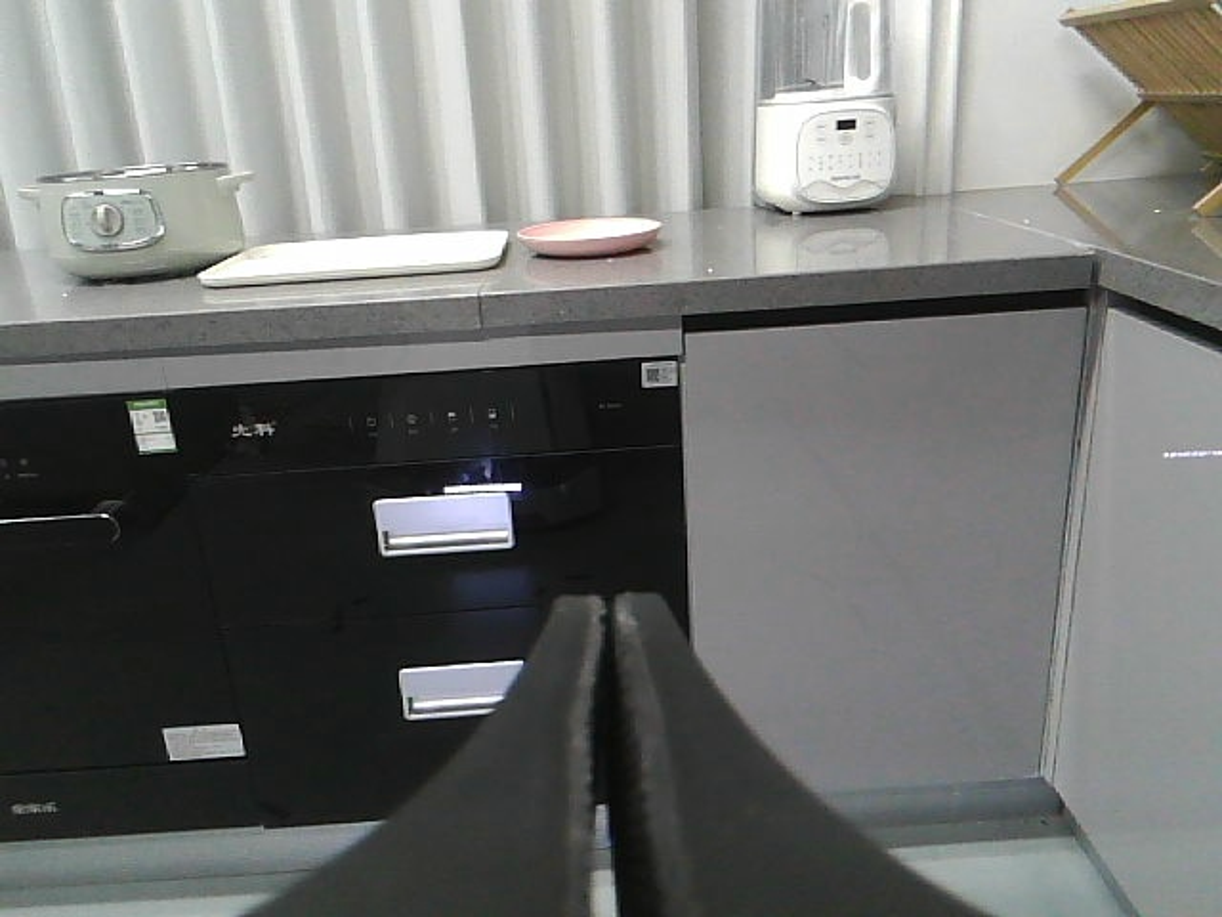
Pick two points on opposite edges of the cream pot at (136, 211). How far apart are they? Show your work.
Physical span ≈ 13.3 cm
Edge pixels: (134, 167), (141, 274)
Span in pixels = √((141 - 134)² + (274 - 167)²) = 107 px
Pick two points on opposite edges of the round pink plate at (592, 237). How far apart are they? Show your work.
Physical span ≈ 17.5 cm
Edge pixels: (520, 240), (655, 235)
Span in pixels = √((655 - 520)² + (240 - 235)²) = 135 px
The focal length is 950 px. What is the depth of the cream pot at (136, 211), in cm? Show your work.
Depth = focal length × physical span / span in pixels = 950 × 13.3 / 107 = 118.1 cm
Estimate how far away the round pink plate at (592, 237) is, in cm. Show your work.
Depth = focal length × physical span / span in pixels = 950 × 17.5 / 135 = 123.1 cm
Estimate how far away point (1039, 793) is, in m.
1.314
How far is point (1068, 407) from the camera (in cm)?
110.3
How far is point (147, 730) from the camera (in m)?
1.237
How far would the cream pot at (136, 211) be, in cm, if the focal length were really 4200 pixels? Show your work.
Depth = focal length × physical span / span in pixels = 4200 × 13.3 / 107 = 522.1 cm
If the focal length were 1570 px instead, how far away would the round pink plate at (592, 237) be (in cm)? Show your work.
Depth = focal length × physical span / span in pixels = 1570 × 17.5 / 135 = 203.5 cm
